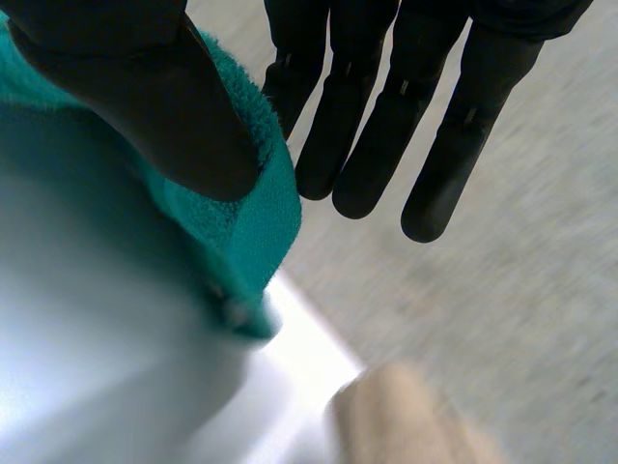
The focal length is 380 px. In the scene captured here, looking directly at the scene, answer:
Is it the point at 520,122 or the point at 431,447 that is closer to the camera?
the point at 431,447

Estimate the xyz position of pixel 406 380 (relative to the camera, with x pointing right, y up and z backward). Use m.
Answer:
(0.058, -0.087, -0.218)

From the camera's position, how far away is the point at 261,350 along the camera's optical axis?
15.37 inches

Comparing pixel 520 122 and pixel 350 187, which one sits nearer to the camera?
pixel 350 187

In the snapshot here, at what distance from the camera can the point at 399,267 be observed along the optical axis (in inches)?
21.16

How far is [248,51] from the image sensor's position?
60.4 cm

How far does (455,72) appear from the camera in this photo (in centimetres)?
50.6

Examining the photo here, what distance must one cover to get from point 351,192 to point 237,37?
57.7cm

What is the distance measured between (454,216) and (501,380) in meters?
0.225

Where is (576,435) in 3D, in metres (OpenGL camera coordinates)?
(0.340, -0.259, -0.473)

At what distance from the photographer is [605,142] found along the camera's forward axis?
0.456m

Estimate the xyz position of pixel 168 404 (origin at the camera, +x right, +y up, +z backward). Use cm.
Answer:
(-9.5, -12.2, -26.2)

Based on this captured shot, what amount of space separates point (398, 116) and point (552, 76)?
0.467m

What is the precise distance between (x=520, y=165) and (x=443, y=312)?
0.217m

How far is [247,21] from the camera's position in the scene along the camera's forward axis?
0.603 metres

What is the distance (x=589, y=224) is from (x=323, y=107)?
477 mm

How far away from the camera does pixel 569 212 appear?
1.542 feet

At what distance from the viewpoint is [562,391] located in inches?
18.76

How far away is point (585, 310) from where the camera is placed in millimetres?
467

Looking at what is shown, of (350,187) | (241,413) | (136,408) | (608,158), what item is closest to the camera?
(350,187)

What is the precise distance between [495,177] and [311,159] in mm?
440

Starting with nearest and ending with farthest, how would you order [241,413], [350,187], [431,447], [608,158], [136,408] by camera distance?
[350,187] → [431,447] → [136,408] → [241,413] → [608,158]
